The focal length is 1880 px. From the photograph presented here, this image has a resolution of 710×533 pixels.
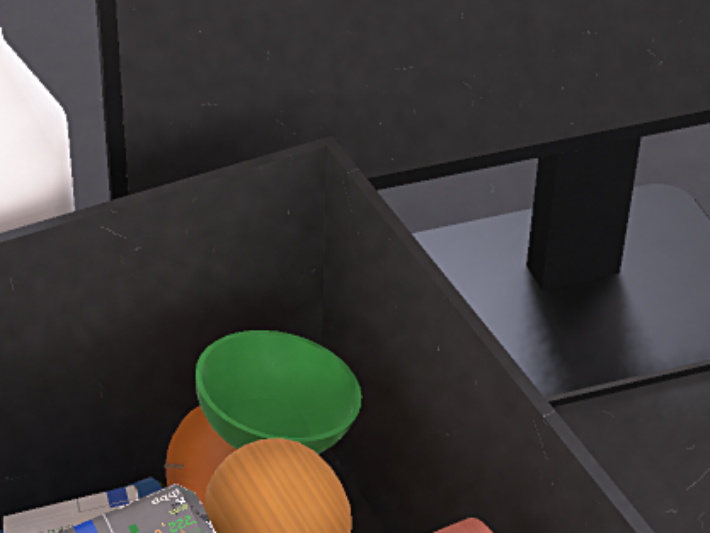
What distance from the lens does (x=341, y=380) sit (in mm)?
963

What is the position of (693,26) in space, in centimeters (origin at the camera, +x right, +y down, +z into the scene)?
(19.6, -13.9, 110.0)

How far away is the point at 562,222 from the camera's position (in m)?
1.184

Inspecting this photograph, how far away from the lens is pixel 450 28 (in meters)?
1.040

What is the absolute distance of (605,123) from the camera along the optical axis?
1127mm

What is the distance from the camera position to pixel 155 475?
42.68 inches

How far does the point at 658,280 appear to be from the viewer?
4.034 feet

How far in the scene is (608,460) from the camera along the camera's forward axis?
1.124 m

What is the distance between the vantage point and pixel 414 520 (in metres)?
1.028

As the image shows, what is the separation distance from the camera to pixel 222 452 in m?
0.954
